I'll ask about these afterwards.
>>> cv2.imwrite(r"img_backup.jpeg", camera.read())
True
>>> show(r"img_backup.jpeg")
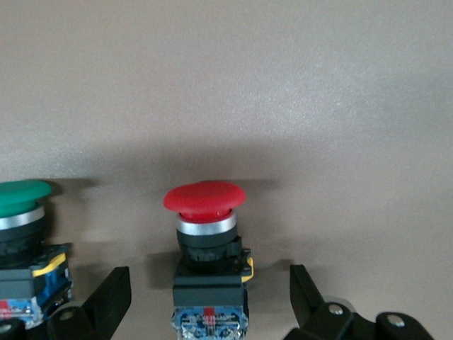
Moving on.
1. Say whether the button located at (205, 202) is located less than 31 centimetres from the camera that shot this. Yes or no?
yes
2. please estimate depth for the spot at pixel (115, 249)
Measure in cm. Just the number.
15.8
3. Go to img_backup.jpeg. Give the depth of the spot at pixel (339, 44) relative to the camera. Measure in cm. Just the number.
13.9
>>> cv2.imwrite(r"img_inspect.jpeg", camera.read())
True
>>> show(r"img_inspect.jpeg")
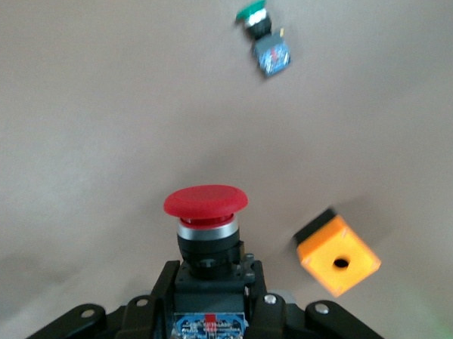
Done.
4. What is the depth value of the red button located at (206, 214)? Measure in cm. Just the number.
12.9
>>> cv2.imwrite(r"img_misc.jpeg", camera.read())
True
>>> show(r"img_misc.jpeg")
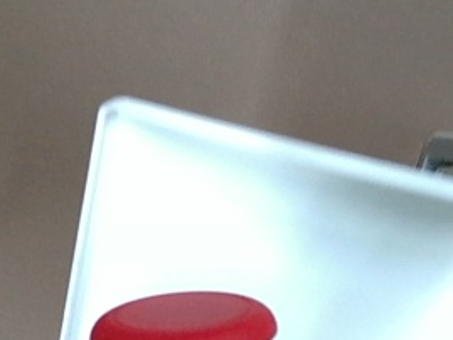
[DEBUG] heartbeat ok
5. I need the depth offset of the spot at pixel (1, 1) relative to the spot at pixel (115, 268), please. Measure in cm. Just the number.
14.7
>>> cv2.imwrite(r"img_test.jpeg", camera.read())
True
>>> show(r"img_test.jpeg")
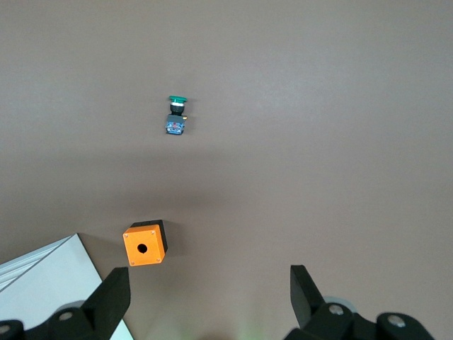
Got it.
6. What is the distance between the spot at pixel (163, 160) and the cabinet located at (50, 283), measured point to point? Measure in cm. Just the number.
32.4
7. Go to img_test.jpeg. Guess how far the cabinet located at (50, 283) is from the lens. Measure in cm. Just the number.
51.9
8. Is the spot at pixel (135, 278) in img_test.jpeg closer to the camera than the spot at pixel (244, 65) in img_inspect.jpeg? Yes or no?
no
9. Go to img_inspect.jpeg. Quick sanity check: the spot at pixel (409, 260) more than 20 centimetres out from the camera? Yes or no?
yes
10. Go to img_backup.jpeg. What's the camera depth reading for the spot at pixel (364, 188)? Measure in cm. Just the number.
14.7
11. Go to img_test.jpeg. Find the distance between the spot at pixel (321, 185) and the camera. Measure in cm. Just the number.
62.3
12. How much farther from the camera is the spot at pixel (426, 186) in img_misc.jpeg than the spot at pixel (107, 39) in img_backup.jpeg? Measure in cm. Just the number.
7.7
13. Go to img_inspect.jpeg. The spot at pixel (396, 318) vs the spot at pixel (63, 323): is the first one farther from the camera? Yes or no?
yes
